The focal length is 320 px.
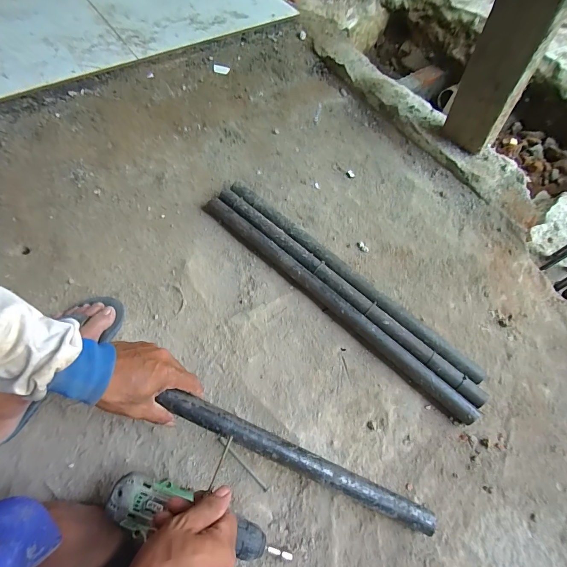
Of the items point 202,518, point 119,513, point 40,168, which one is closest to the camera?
point 202,518

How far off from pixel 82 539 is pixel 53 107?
835 mm

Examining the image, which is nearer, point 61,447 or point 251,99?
point 61,447

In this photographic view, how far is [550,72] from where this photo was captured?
4.381 feet

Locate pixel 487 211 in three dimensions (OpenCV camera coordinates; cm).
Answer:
(45.0, -15.9, 71.3)

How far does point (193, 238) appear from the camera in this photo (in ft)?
2.090

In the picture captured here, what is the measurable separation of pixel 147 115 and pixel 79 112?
0.155 meters

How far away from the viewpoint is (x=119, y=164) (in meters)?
0.703

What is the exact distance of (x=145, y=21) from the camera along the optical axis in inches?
33.89

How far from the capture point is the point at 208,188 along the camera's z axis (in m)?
0.701

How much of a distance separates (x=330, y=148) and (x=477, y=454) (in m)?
0.679

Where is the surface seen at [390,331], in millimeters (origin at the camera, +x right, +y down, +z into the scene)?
(181, 82, 546)

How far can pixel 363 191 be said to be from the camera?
0.709 meters

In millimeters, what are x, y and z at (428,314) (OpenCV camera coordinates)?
(264, 56, 590)

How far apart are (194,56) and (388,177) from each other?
23.47 inches

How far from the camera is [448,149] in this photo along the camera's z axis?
0.752 m

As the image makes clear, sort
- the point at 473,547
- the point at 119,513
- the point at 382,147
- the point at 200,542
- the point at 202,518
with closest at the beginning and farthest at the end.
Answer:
the point at 200,542, the point at 202,518, the point at 119,513, the point at 473,547, the point at 382,147

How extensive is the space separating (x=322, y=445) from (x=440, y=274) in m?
0.389

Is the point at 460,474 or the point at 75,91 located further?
the point at 75,91

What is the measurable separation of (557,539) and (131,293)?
0.739 meters

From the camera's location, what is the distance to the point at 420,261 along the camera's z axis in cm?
65.2

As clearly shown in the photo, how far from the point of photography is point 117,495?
0.368 metres

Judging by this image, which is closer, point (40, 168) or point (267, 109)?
point (40, 168)
